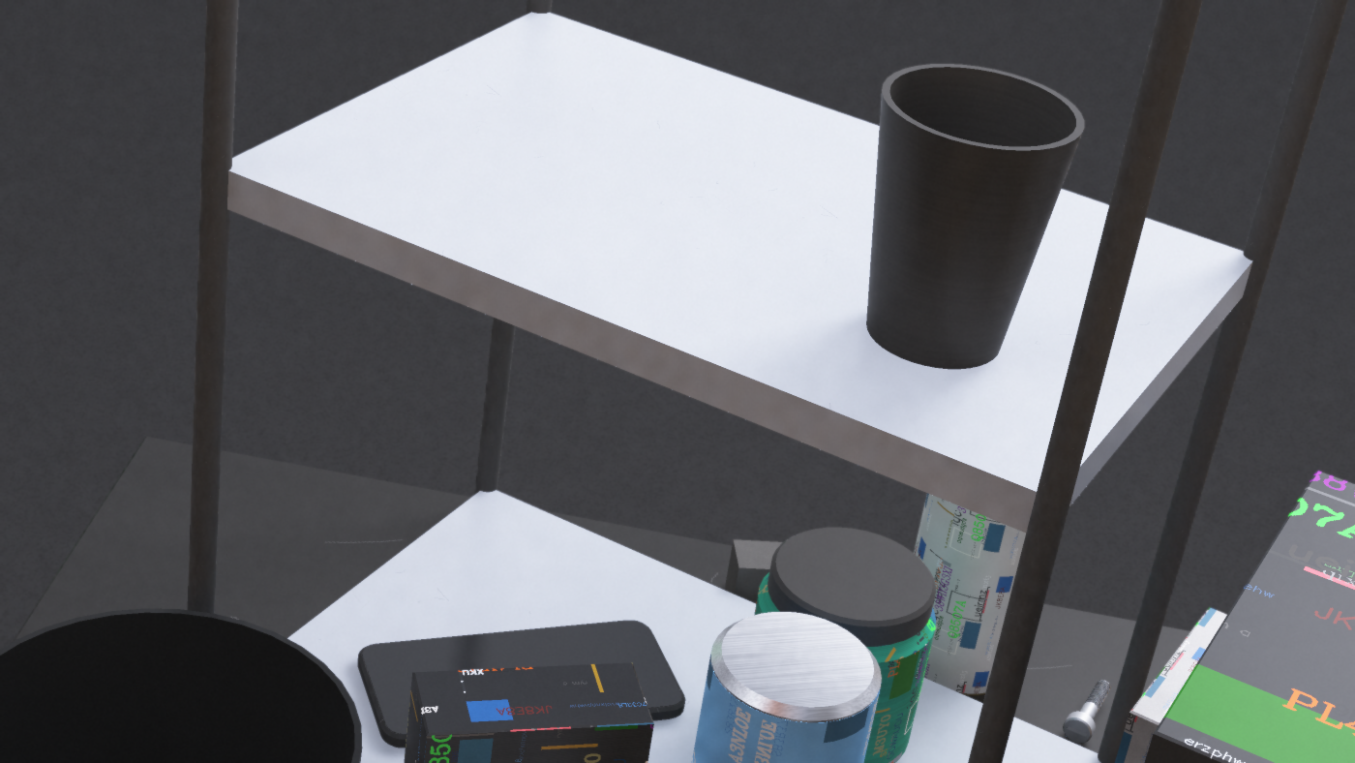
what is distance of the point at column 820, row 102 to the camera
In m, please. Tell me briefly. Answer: Close to 3.894 m.
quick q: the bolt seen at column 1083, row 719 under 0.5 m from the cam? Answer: Nope
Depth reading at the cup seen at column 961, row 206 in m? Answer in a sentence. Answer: It's roughly 0.829 m from the lens.
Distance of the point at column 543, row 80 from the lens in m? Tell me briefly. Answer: Looks like 1.054 m.
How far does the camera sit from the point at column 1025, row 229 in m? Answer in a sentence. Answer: It's about 0.841 m away.
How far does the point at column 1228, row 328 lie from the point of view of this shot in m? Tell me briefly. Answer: About 1.008 m.
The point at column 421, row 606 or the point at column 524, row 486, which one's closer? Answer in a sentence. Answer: I'd say the point at column 421, row 606.
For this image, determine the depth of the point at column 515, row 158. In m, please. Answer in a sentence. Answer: The camera is 0.980 m from the point at column 515, row 158.
